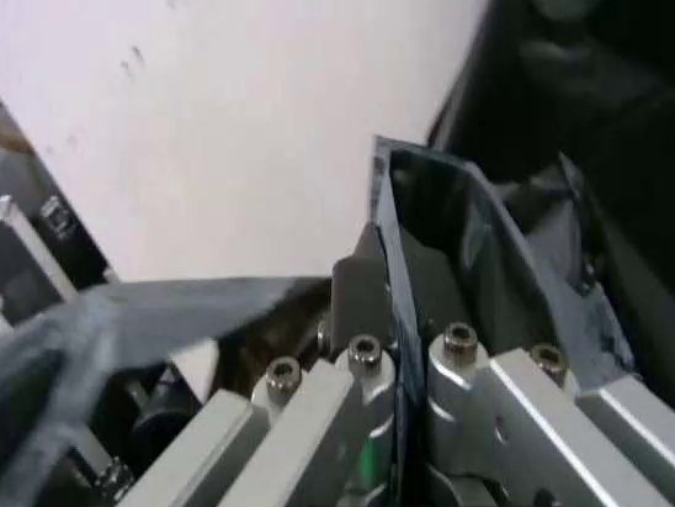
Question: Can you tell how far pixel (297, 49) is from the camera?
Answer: around 385 millimeters

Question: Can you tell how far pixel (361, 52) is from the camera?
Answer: around 359 millimeters

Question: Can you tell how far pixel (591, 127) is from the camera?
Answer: around 271 millimeters

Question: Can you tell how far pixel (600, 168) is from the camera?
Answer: around 278 millimeters

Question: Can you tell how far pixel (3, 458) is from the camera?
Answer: around 134 millimeters

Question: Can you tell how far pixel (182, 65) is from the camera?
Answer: around 457 millimeters

